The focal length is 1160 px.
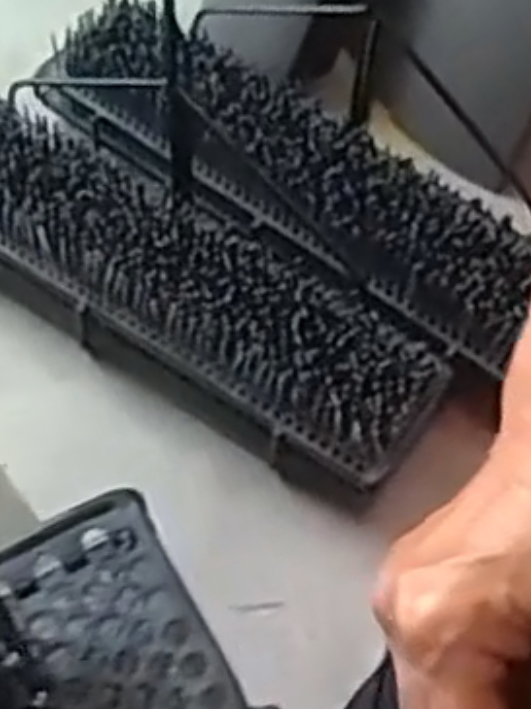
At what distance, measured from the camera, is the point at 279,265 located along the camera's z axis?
1.01m

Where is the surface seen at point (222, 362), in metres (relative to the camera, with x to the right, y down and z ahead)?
(-0.037, 0.006, 0.988)

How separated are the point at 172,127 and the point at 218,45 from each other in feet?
0.30

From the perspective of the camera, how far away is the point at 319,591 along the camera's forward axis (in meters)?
0.97

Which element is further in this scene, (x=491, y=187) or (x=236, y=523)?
(x=491, y=187)

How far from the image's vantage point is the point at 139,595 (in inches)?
14.80

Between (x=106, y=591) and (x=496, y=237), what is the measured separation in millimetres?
721

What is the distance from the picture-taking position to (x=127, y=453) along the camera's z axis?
102.5 centimetres

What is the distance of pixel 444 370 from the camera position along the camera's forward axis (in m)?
0.98

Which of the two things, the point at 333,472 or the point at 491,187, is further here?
the point at 491,187

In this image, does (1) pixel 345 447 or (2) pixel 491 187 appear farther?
(2) pixel 491 187

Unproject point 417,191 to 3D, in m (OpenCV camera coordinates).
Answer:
(0.133, -0.146, 1.044)

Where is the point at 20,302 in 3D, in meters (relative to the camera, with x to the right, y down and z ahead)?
(-0.230, -0.049, 1.073)

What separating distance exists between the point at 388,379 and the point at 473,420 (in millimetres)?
107

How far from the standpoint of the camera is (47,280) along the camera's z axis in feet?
3.41

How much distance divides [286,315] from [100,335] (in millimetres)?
196

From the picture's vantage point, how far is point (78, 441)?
1.02 meters

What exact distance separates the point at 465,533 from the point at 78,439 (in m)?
0.70

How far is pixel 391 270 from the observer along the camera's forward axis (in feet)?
3.34

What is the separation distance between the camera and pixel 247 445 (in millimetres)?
1021

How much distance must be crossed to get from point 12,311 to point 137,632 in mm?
739
